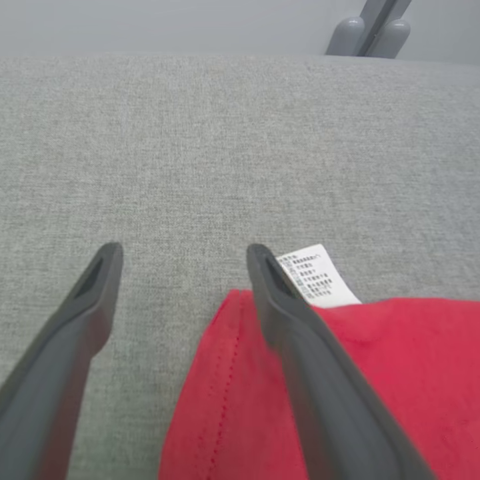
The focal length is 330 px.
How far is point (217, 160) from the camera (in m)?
0.17
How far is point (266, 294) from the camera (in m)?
0.09
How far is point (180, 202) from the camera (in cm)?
15.8
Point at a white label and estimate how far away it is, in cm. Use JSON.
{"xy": [311, 275], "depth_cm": 13.9}
